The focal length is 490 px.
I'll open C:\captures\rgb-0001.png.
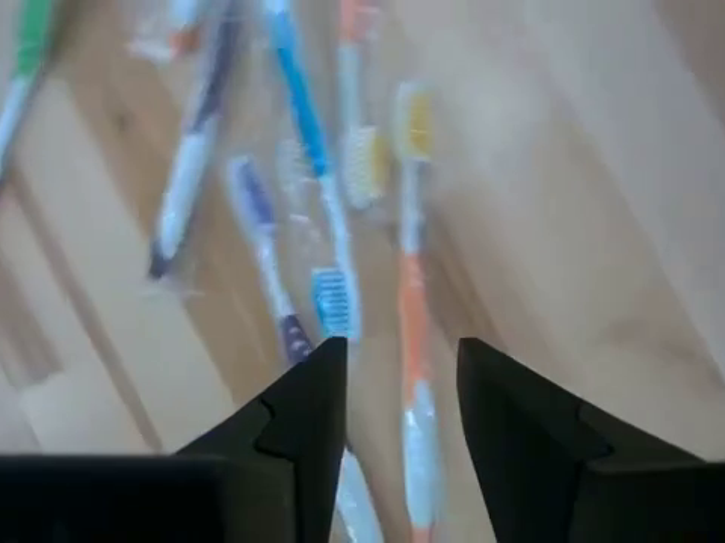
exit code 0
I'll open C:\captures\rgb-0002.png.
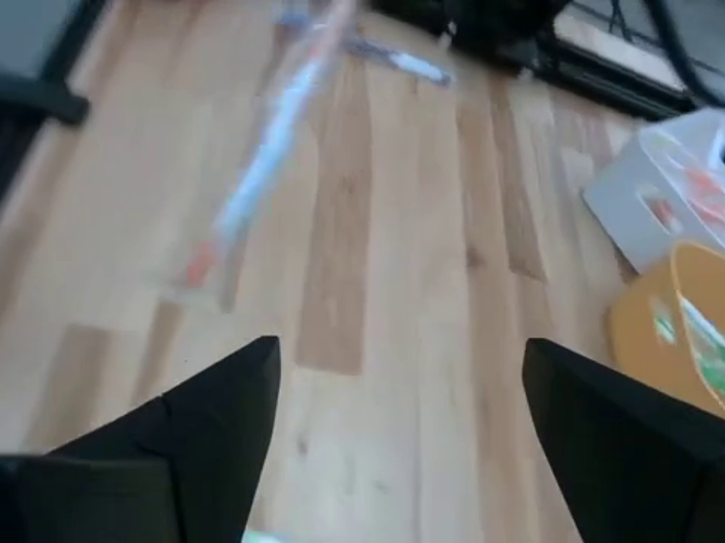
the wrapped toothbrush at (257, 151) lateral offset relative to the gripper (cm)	8.8 to the left
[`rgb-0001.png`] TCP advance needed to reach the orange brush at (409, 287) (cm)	8.6
